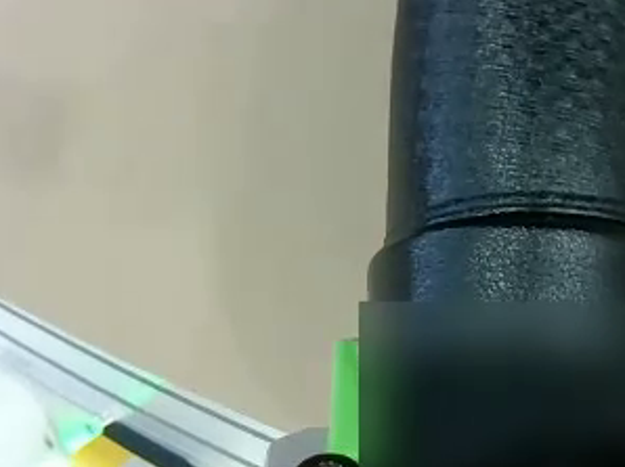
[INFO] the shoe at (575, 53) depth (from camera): 4.5 inches
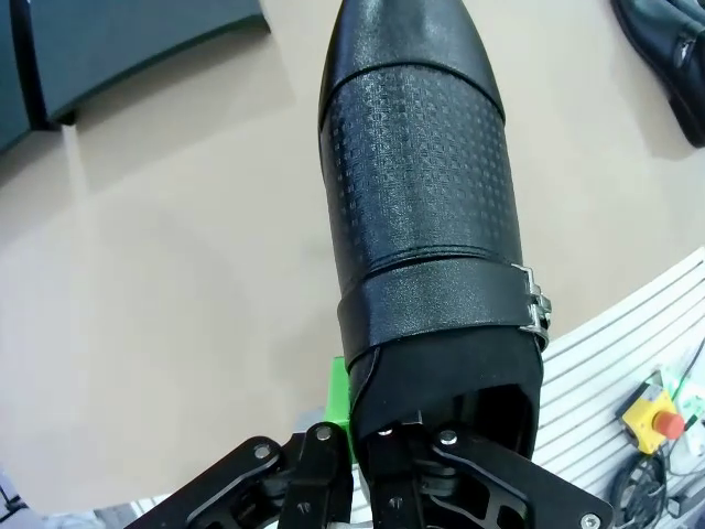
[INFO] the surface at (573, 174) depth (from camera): 13.7 inches
